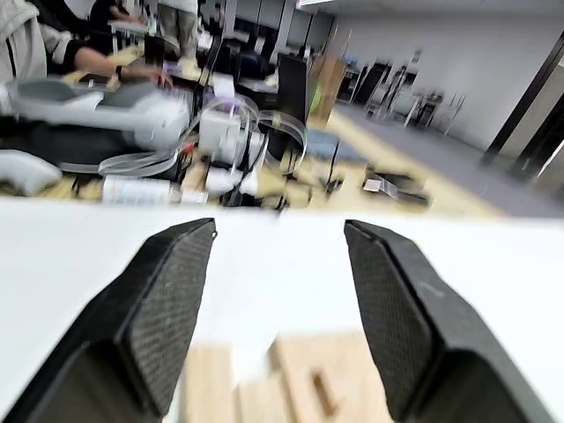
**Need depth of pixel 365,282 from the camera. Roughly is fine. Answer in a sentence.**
The distance from the camera to pixel 365,282 is 0.08 metres.

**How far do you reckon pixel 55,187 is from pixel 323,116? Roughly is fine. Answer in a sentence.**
A string stretched from pixel 55,187 to pixel 323,116 would measure 1.12 metres.

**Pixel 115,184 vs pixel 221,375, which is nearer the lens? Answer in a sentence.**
Looking at pixel 115,184 and pixel 221,375, what sits nearer the lens is pixel 221,375.

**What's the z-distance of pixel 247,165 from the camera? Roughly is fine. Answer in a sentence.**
Relative to the camera, pixel 247,165 sits at a depth of 0.51 metres.

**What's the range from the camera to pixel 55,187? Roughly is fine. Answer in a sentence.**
Pixel 55,187 lies at roughly 0.39 metres from the camera.

